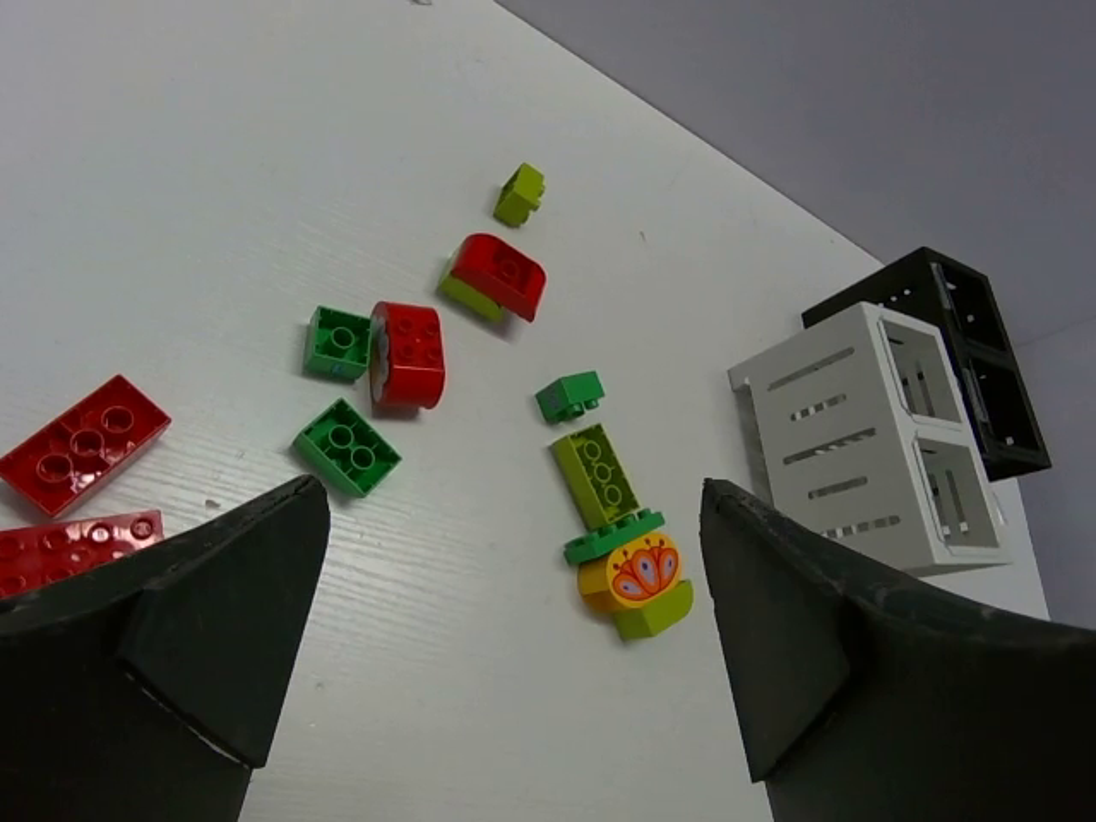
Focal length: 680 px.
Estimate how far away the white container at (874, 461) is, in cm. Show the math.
Real span ~ 15.0 cm
Edge pixels: (773, 488), (967, 421)
Span in the image = sqrt((967 - 773)**2 + (488 - 421)**2) = 205 px
Distance from the camera = focal length * real span / span in the image = 680 * 15.0 / 205 = 49.8 cm
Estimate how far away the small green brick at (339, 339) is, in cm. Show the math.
Real span ~ 3.7 cm
Edge pixels: (331, 375), (346, 313)
Span in the image = sqrt((346 - 331)**2 + (375 - 313)**2) = 64 px
Distance from the camera = focal length * real span / span in the image = 680 * 3.7 / 64 = 39.3 cm
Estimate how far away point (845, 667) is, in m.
0.08
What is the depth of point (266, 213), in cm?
40.2
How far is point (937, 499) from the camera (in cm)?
50.8
